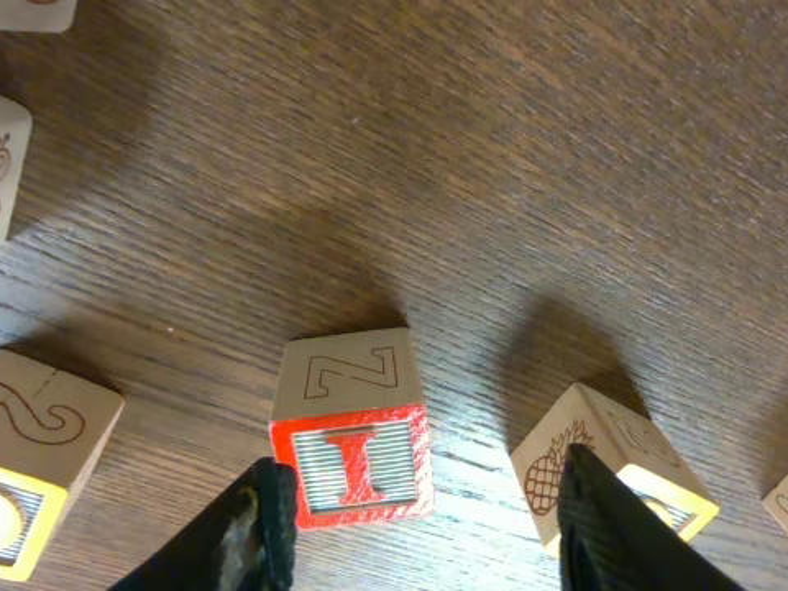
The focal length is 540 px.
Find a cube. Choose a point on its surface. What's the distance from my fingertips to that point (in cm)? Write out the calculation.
Where the fingertips would meet: at (403, 484), depth ≈ 9.5 cm
Cube: at (347, 427), depth ≈ 10.3 cm
Forward = object depth - fingertip depth = 10.3 - 9.5 = 0.8 cm
Right of the fingertips ≈ -1.1 cm
Down from the fingertips ≈ -0.8 cm
Total distance = sqrt(forward^2 + right^2 + down^2) = sqrt(0.8^2 + (-1.1)^2 + (-0.8)^2) = 1.6 cm
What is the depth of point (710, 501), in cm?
12.1
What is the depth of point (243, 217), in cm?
11.4
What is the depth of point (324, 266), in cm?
12.0
